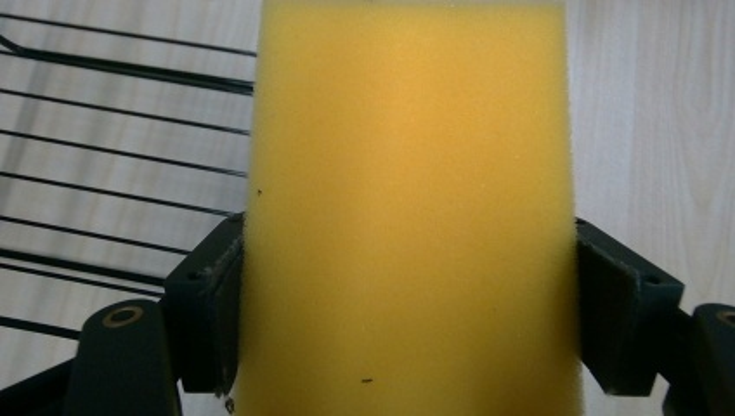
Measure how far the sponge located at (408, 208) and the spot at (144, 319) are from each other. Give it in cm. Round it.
~5 cm

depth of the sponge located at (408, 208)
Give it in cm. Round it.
~7 cm

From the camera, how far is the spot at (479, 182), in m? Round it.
~0.07 m

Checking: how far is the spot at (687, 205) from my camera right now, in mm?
~187 mm

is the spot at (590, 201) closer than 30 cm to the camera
yep

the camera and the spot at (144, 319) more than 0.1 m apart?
nope

